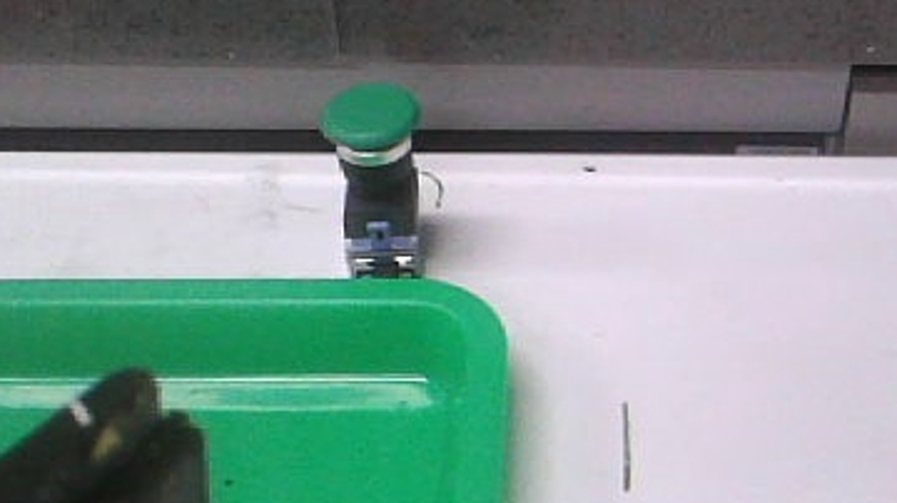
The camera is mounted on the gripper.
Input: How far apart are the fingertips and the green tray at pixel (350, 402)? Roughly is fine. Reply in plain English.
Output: Approximately 349 mm.
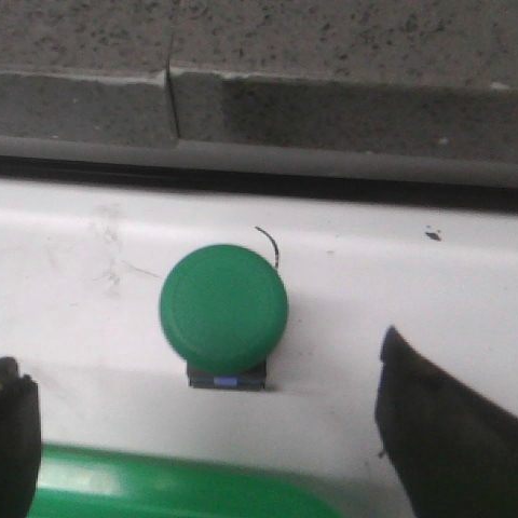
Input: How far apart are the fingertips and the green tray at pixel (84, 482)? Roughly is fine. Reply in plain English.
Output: Approximately 88 mm.
